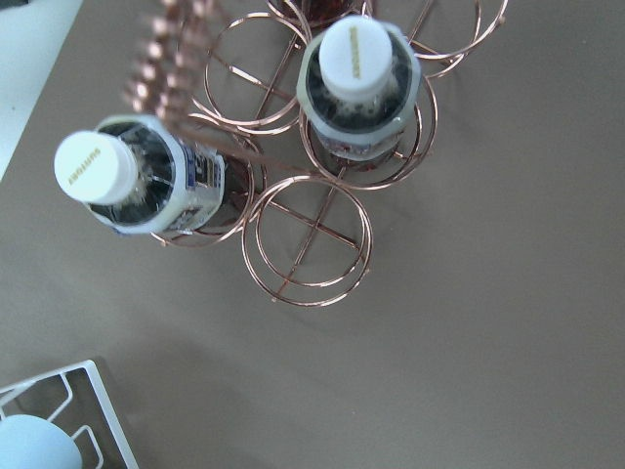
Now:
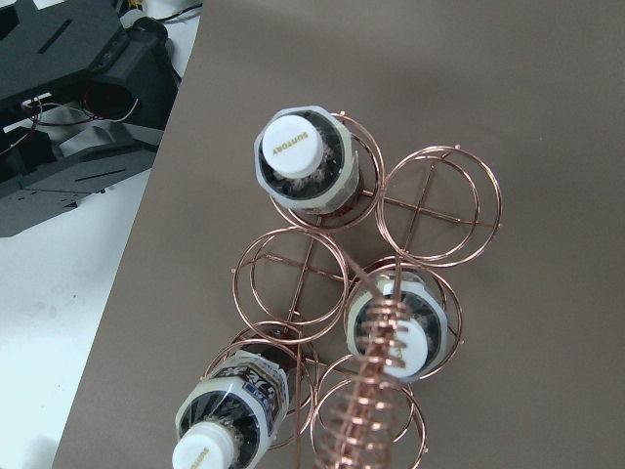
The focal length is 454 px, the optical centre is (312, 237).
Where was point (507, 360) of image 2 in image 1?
[472, 228]
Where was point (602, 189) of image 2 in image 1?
[613, 54]
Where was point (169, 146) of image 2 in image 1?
out of view
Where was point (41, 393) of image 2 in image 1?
out of view
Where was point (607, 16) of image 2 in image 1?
out of view
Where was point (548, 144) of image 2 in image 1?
out of view
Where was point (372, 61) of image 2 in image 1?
out of view
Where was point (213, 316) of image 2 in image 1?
hidden
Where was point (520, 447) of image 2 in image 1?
[466, 323]
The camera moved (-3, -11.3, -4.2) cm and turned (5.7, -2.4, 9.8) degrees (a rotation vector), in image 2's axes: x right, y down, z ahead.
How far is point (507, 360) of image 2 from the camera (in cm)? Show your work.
Same point in image 1: (472, 228)
Lens distortion: small
Corrected for the turn = (472, 228) rotated by (-5.7, 2.4, -9.8) degrees = (494, 244)
Disparity in y = 244 − 360 = -116 px
Pixels from centre = 244 − 237 = 7 px
Depth = (focal length × move down − pixels from centre × move ahead) ÷ disparity = (454 × (-11.3) − 7 × (-4.2)) ÷ (-116) = (-5130.2 − (-29.4)) ÷ (-116) = -5100.8 ÷ (-116) = 44.0 cm
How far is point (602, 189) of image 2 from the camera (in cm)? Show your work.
Same point in image 1: (613, 54)
Lens distortion: small
Corrected for the turn = (613, 54) rotated by (-5.7, 2.4, -9.8) degrees = (597, 52)
Disparity in y = 52 − 189 = -137 px
Pixels from centre = 52 − 237 = -185 px
Depth = (focal length × move down − pixels from centre × move ahead) ÷ disparity = (454 × (-11.3) − (-185) × (-4.2)) ÷ (-137) = (-5130.2 − 777) ÷ (-137) = -5907.2 ÷ (-137) = 43.1 cm
